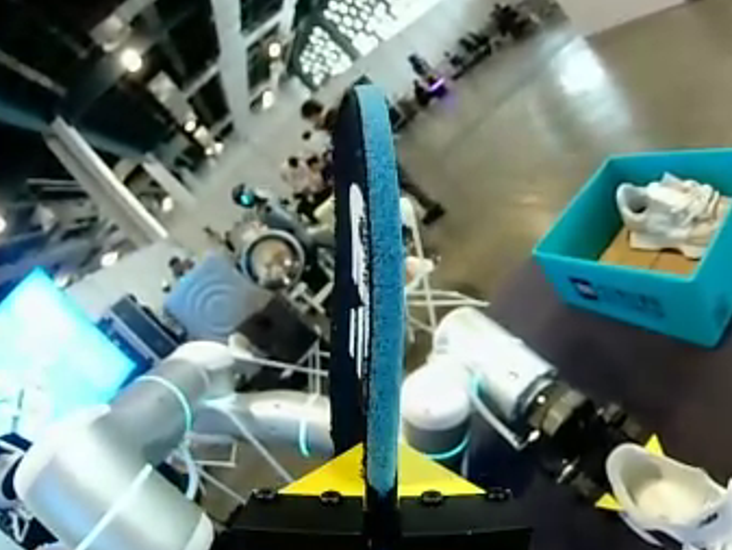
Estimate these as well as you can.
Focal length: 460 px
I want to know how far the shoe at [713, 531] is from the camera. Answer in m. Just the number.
0.28
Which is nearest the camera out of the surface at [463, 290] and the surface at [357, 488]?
surface at [357, 488]
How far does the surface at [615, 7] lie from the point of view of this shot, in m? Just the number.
4.50
